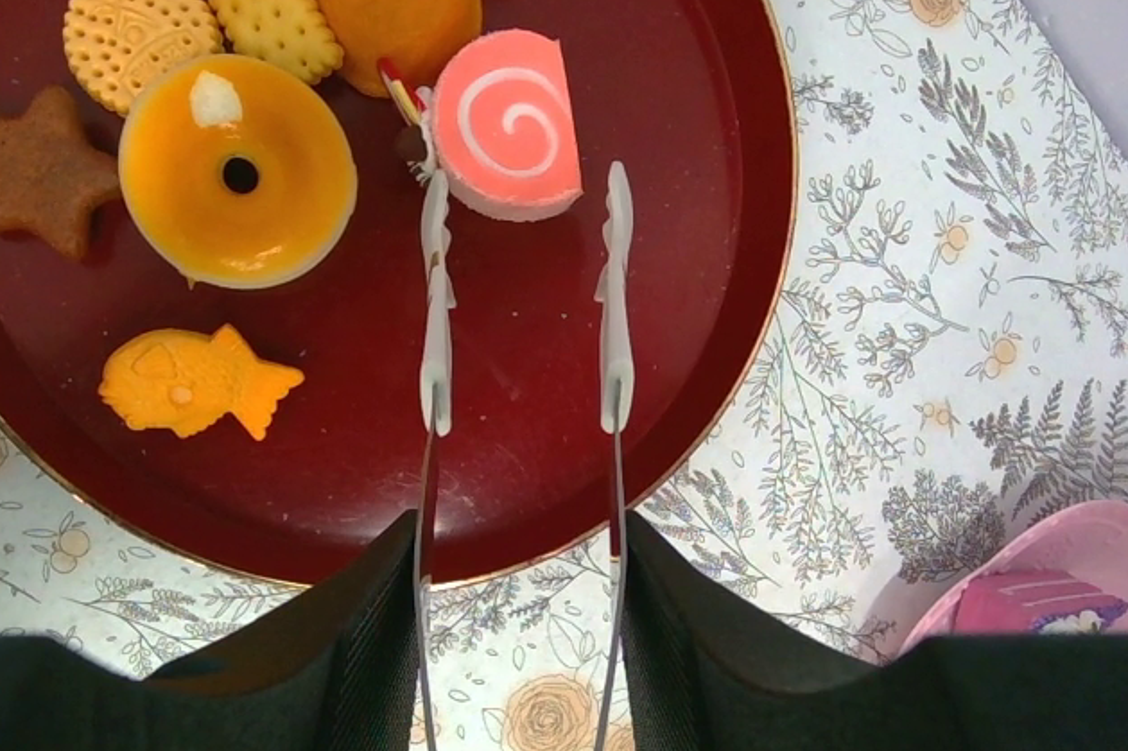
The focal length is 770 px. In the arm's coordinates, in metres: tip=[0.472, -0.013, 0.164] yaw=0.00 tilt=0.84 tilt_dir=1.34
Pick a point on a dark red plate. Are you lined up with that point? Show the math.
Dark red plate: at (271, 508)
Where the gripper would land if it went straight down: (432, 447)
Offset right in the picture ≈ -0.059 m
Offset up in the picture ≈ -0.021 m
Picture right, in the arm's axes = (cos(yaw), sin(yaw)) = (cos(0.00), sin(0.00)) = (1.000, 0.000)
Picture up, in the arm's axes = (-sin(yaw), cos(yaw)) = (0.000, 1.000)
Move = offset right × picture right + offset up × picture up = -0.059 × (1.000, 0.000) + (-0.021) × (0.000, 1.000) = (-0.059, -0.021) m
New position = tip + move = (0.472, -0.013) + (-0.059, -0.021) = (0.413, -0.034) m
Distance to move = √((-0.059)² + (-0.021)²) = 0.063 m
Lined up (within 0.02 m)? 0.063 ≥ 0.02, so no
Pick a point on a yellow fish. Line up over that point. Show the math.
Yellow fish: at (187, 379)
Where the gripper would land if it went straight down: (432, 447)
Offset right in the picture ≈ -0.083 m
Offset up in the picture ≈ 0.026 m
Picture right, in the arm's axes = (cos(yaw), sin(yaw)) = (cos(0.00), sin(0.00)) = (1.000, 0.000)
Picture up, in the arm's axes = (-sin(yaw), cos(yaw)) = (0.000, 1.000)
Move = offset right × picture right + offset up × picture up = -0.083 × (1.000, 0.000) + 0.026 × (0.000, 1.000) = (-0.083, 0.026) m
New position = tip + move = (0.472, -0.013) + (-0.083, 0.026) = (0.389, 0.013) m
Distance to move = √((-0.083)² + 0.026²) = 0.087 m
Already lined up (within 0.02 m)? 0.087 ≥ 0.02, so no
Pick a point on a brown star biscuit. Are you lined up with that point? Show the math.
Brown star biscuit: at (49, 180)
Where the gripper would land if it went straight down: (432, 447)
Offset right in the picture ≈ -0.122 m
Offset up in the picture ≈ 0.088 m
Picture right, in the arm's axes = (cos(yaw), sin(yaw)) = (cos(0.00), sin(0.00)) = (1.000, 0.000)
Picture up, in the arm's axes = (-sin(yaw), cos(yaw)) = (0.000, 1.000)
Move = offset right × picture right + offset up × picture up = -0.122 × (1.000, 0.000) + 0.088 × (0.000, 1.000) = (-0.122, 0.088) m
New position = tip + move = (0.472, -0.013) + (-0.122, 0.088) = (0.350, 0.075) m
Distance to move = √((-0.122)² + 0.088²) = 0.150 m
Lined up (within 0.02 m)? 0.150 ≥ 0.02, so no
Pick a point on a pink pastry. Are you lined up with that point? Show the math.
Pink pastry: at (497, 104)
Where the gripper would land if it went straight down: (432, 447)
Offset right in the picture ≈ 0.017 m
Offset up in the picture ≈ 0.115 m
Picture right, in the arm's axes = (cos(yaw), sin(yaw)) = (cos(0.00), sin(0.00)) = (1.000, 0.000)
Picture up, in the arm's axes = (-sin(yaw), cos(yaw)) = (0.000, 1.000)
Move = offset right × picture right + offset up × picture up = 0.017 × (1.000, 0.000) + 0.115 × (0.000, 1.000) = (0.017, 0.115) m
New position = tip + move = (0.472, -0.013) + (0.017, 0.115) = (0.489, 0.102) m
Distance to move = √(0.017² + 0.115²) = 0.116 m
Lined up (within 0.02 m)? 0.116 ≥ 0.02, so no
